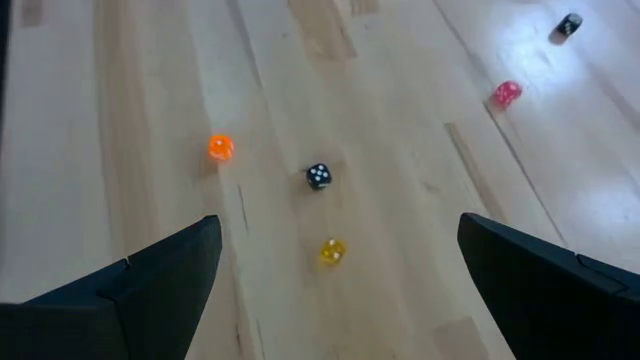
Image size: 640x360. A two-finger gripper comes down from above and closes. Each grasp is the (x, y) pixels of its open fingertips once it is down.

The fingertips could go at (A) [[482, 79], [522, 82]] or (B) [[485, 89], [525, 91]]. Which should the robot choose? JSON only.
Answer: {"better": "B", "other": "slips"}

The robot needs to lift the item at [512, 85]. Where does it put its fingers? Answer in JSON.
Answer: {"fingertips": [[487, 80], [525, 109]]}

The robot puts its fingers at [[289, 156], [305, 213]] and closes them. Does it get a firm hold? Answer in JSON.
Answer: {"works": false, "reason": "slips"}

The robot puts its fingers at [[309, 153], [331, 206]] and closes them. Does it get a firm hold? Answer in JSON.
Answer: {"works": true}

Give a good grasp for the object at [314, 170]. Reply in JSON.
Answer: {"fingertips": [[294, 189], [341, 170]]}

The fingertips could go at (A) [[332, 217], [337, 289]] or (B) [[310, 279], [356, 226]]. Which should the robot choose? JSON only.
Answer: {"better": "A", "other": "slips"}

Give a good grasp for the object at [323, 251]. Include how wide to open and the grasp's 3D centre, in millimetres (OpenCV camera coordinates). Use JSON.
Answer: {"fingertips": [[327, 206], [335, 302]], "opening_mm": 62, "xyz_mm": [8, 48, 212]}

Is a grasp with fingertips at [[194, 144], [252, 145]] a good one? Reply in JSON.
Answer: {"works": true}

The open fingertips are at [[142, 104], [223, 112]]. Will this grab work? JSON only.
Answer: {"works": false, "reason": "misses"}

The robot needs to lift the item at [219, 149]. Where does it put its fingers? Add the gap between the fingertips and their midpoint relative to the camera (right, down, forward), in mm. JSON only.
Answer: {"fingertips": [[197, 150], [248, 153]], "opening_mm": 36, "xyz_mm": [-68, -19, 233]}

